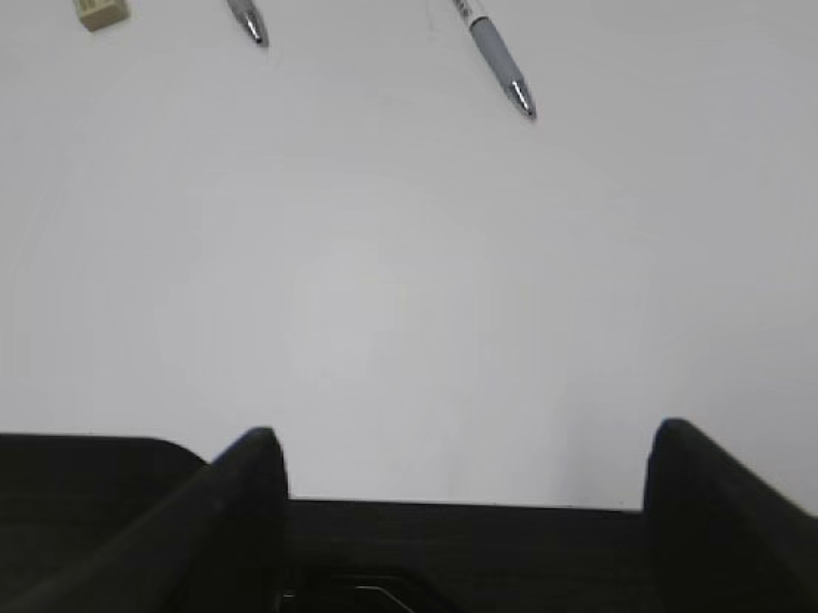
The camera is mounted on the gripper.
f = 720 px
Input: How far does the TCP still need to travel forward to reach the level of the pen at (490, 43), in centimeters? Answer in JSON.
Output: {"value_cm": 27.4}
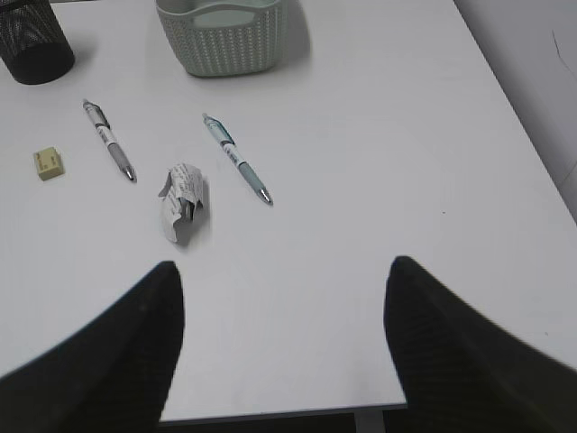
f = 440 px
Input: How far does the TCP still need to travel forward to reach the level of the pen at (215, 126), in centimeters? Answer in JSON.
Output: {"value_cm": 37.0}
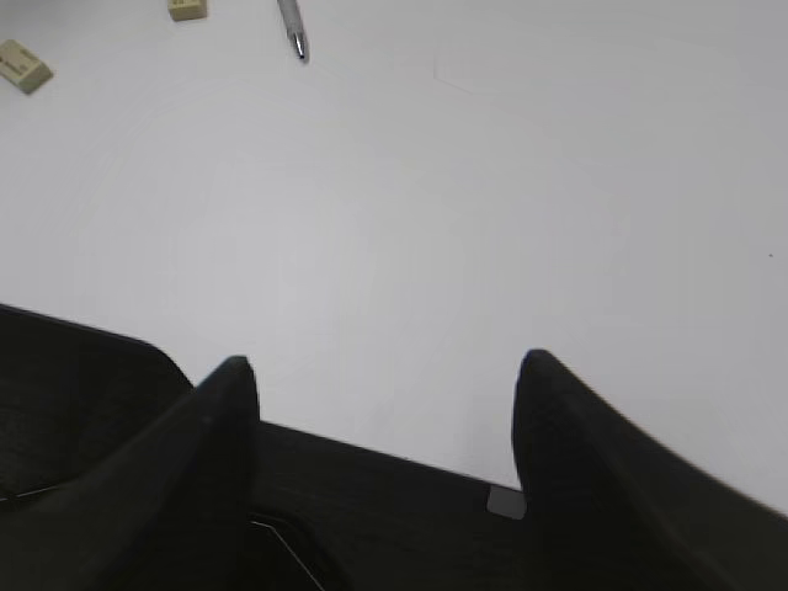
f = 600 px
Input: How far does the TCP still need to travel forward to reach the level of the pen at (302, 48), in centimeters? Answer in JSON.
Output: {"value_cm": 31.1}
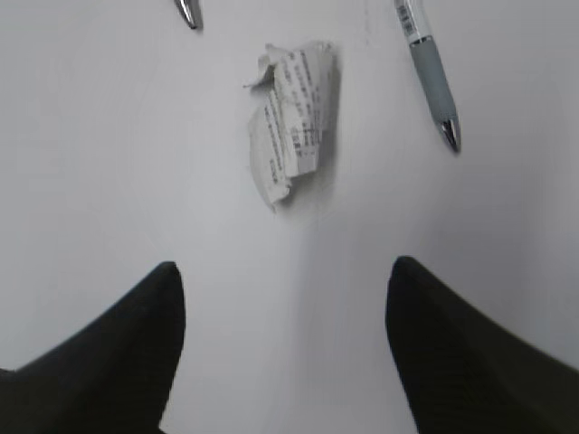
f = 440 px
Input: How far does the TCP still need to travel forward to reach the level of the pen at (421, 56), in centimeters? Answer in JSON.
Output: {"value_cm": 11.5}
